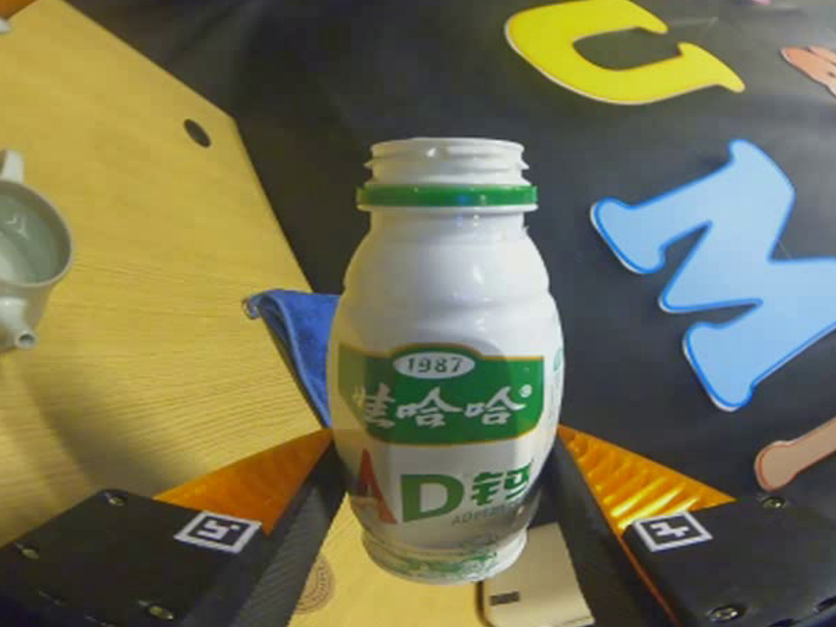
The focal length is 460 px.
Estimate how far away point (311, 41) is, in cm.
59.1
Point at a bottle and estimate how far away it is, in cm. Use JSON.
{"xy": [449, 336], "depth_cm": 9.3}
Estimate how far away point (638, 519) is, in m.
0.08
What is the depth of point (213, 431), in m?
0.24
